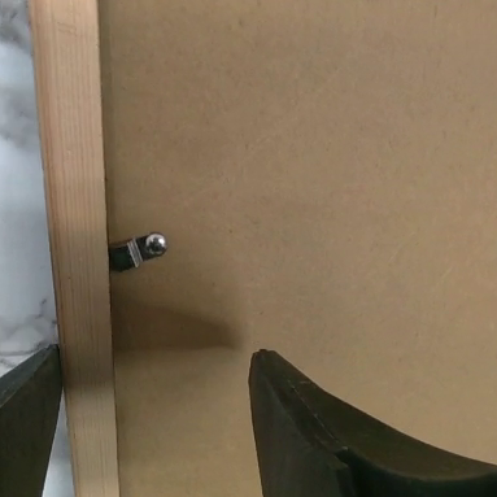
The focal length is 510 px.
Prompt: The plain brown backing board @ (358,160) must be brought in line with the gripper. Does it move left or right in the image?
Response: Left.

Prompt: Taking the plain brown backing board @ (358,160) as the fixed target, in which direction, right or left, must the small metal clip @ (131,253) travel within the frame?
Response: Right.

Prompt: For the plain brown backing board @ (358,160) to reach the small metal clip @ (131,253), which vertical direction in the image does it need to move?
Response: Down.

